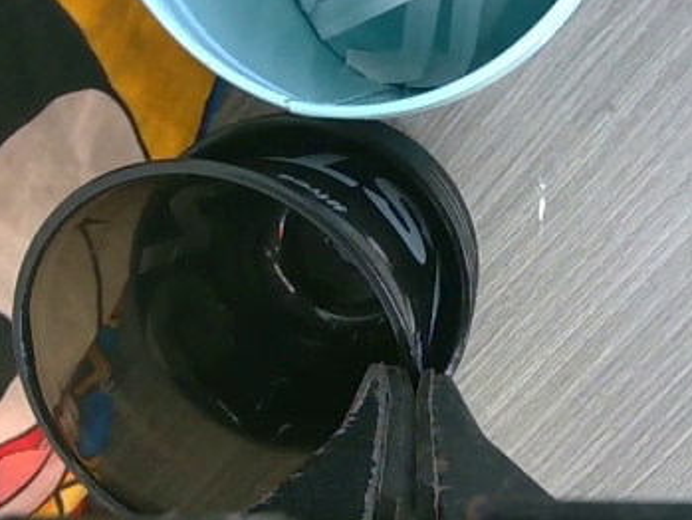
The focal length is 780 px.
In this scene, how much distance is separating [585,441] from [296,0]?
0.212 metres

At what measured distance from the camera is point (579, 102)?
0.291 metres

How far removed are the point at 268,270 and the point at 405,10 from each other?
0.103 meters

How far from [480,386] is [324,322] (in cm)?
10.7

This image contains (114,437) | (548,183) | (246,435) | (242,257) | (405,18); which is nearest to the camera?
(114,437)

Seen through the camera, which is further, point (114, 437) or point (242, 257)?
point (242, 257)

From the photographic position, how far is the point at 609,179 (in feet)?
0.971

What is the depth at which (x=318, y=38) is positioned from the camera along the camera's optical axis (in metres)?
0.284

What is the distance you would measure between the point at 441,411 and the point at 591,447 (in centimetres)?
23.7

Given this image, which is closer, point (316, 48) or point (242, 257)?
point (242, 257)

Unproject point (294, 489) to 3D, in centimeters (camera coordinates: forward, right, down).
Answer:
(8.7, -0.6, 2.5)

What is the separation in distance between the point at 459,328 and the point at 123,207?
0.089 meters

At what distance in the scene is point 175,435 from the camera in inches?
7.52

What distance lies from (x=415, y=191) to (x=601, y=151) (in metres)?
0.116

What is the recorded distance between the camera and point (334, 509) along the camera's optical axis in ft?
0.259

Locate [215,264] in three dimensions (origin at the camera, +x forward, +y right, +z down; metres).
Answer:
(0.218, -0.035, 0.001)

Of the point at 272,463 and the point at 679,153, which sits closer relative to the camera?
the point at 272,463

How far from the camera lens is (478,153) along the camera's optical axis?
0.303 meters

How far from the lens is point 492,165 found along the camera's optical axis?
303mm

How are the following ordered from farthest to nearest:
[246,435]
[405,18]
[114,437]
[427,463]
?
[405,18]
[246,435]
[114,437]
[427,463]

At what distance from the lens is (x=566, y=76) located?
29.0cm

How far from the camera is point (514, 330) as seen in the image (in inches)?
12.51

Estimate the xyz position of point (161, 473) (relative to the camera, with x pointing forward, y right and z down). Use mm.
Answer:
(182, -42, 49)
